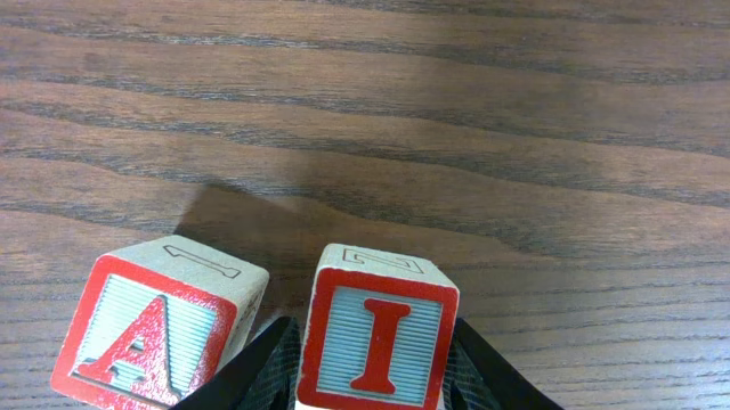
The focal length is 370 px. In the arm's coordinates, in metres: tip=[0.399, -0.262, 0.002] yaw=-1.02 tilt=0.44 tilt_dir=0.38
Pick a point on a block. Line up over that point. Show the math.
Block: at (383, 305)
Spot straight below the gripper: (363, 336)
Offset right in the image ≈ 0.003 m
Offset up in the image ≈ 0.013 m
Image right, in the arm's axes = (cos(yaw), sin(yaw)) = (cos(-1.02), sin(-1.02)) = (0.523, -0.852)
Image up, in the arm's axes = (-sin(yaw), cos(yaw)) = (0.852, 0.523)
Move = offset right × image right + offset up × image up = 0.003 × (0.523, -0.852) + 0.013 × (0.852, 0.523) = (0.013, 0.004) m
Target = tip + move = (0.399, -0.262) + (0.013, 0.004) = (0.412, -0.258) m
Length of the move = √(0.013² + 0.004²) = 0.014 m
Lined up before moving (within 0.02 m)? 0.014 < 0.02, so yes
